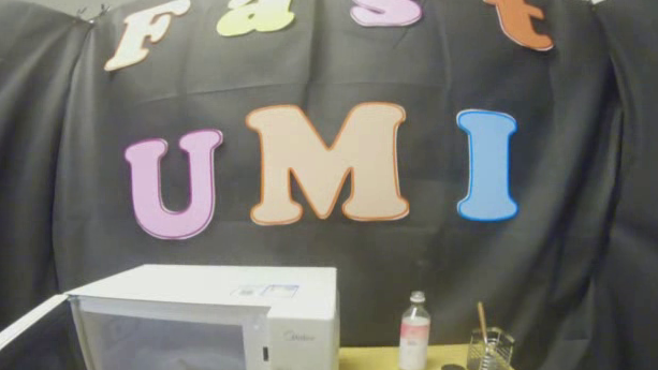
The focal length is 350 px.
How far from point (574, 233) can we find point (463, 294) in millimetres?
343

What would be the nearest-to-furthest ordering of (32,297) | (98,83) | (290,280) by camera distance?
(290,280), (32,297), (98,83)

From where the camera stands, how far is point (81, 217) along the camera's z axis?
765 mm

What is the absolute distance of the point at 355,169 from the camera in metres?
0.739

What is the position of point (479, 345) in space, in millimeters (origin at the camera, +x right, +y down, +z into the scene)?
(288, 323, 530)

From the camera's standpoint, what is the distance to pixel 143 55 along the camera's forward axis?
33.32 inches

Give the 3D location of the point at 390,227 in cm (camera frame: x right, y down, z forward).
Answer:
(13.0, 10.0, 71.5)

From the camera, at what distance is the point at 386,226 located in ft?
2.350

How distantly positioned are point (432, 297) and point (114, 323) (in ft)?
2.055

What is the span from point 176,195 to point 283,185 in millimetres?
268

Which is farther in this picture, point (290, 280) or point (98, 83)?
point (98, 83)

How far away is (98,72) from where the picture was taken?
2.714 feet

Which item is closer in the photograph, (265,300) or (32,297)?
(265,300)

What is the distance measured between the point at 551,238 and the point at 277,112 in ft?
2.336

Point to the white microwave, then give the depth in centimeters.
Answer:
(293,350), 31.3 centimeters

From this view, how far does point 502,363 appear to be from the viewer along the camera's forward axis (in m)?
0.488

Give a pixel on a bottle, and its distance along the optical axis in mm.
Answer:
(413, 333), 555 mm

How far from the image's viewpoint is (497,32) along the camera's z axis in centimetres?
76.9

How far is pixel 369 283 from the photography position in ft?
2.298

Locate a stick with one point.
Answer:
(482, 320)
